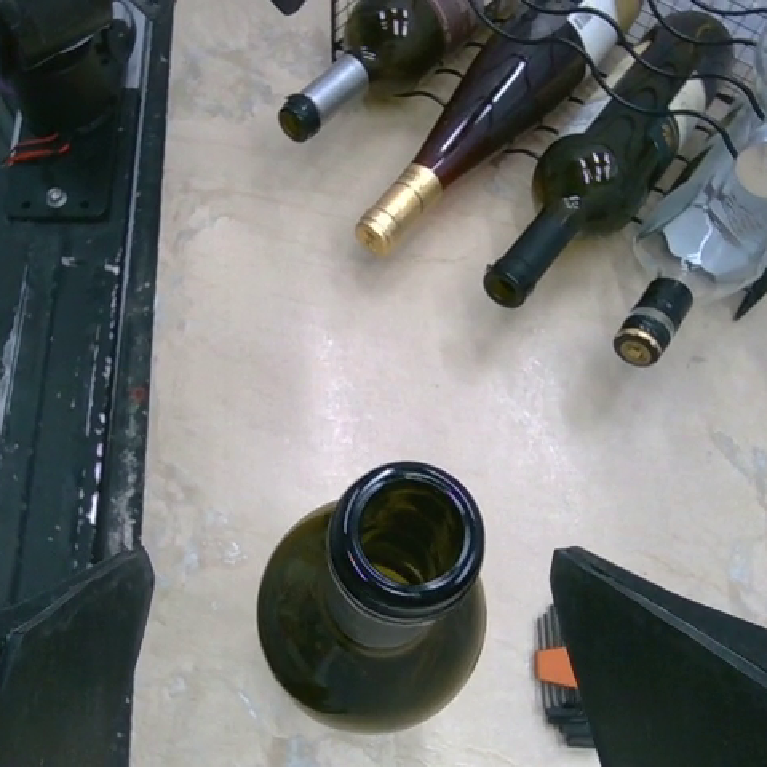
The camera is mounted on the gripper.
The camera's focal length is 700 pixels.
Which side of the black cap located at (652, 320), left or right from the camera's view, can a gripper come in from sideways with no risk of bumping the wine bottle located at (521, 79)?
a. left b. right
b. right
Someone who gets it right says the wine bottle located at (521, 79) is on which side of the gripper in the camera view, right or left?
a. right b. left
a. right
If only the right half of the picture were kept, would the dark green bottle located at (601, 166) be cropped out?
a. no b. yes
a. no
